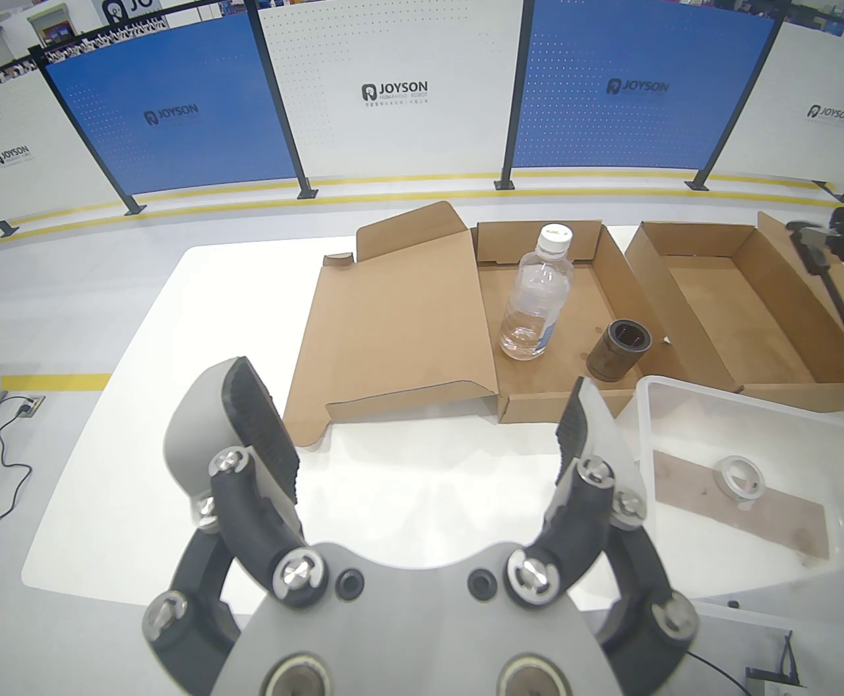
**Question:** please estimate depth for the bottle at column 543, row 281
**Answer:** It's about 32.6 centimetres away.

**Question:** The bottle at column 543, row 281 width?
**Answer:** I'd say 5.7 centimetres.

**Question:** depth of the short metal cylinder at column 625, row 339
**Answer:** Looks like 38.6 centimetres.

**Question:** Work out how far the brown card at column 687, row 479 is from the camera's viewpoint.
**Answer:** I'd say 33.8 centimetres.

